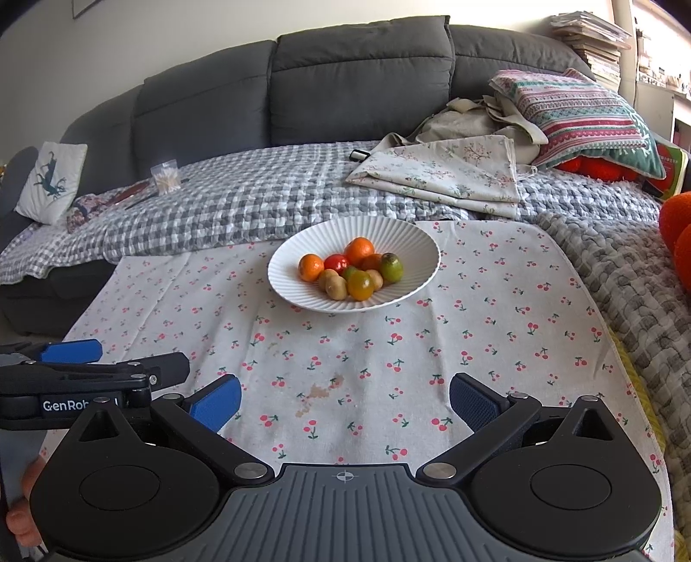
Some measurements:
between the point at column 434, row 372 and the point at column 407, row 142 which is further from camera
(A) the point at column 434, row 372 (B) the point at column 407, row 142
B
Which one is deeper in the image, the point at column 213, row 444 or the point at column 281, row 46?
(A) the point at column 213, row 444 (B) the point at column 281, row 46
B
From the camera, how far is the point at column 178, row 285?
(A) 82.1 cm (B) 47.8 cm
B
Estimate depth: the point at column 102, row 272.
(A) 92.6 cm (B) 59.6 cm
B
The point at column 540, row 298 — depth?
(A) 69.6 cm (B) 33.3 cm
B
